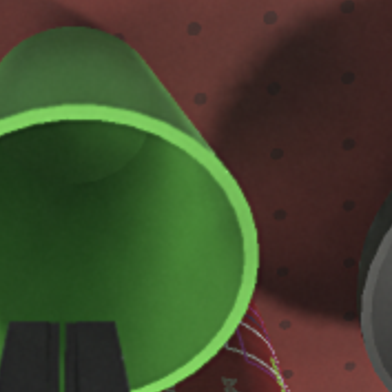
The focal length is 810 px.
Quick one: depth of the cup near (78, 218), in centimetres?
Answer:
About 25.0 centimetres.
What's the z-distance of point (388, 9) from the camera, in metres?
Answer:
About 0.255 metres.
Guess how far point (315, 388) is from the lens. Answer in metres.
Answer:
About 0.327 metres.
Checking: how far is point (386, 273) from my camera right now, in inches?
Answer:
About 11.4 inches.
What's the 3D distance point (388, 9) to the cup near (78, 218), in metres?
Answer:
About 0.114 metres.
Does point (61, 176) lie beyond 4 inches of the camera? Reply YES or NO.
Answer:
YES.
